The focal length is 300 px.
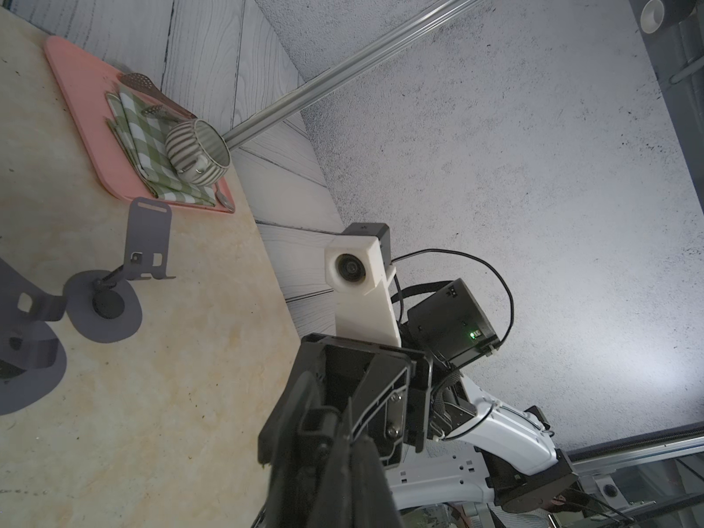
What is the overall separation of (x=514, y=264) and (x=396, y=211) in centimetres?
29.5

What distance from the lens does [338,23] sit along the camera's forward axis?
627mm

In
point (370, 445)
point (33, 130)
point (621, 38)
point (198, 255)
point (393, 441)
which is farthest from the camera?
point (621, 38)

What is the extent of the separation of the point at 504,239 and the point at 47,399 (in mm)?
788

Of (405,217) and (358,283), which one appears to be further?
(405,217)

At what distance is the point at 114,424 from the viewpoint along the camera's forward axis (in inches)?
11.80

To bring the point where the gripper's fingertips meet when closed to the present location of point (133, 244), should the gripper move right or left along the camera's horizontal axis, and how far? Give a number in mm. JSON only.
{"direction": "left", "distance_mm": 230}

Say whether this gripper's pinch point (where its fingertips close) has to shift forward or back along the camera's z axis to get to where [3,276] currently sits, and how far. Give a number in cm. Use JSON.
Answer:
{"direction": "forward", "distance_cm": 10.4}

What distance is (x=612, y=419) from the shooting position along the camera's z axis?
0.664 metres

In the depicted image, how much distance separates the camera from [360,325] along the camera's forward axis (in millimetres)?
202

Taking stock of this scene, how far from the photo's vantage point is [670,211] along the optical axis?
627mm

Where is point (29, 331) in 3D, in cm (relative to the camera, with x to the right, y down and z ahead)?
(-24.2, 4.7, 21.3)

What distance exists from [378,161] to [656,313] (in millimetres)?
678

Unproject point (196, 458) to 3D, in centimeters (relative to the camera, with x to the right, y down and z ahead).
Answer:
(-20.7, 24.3, 37.5)

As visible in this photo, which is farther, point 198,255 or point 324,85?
point 324,85

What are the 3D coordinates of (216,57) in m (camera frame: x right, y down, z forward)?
(-0.257, -0.363, 0.571)

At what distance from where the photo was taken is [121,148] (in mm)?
442

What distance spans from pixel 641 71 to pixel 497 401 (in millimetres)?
709

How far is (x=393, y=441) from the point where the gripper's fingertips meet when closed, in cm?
9.3

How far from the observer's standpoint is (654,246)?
63.6 cm

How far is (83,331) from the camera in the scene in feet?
1.002

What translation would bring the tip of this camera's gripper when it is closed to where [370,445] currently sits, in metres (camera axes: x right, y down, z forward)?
(0.008, -0.005, -0.007)

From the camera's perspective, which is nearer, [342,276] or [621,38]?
[342,276]

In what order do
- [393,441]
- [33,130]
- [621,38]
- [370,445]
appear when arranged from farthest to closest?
1. [621,38]
2. [33,130]
3. [393,441]
4. [370,445]

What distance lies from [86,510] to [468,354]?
367mm

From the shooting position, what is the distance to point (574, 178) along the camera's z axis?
663 millimetres

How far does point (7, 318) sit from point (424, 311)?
30.4 cm
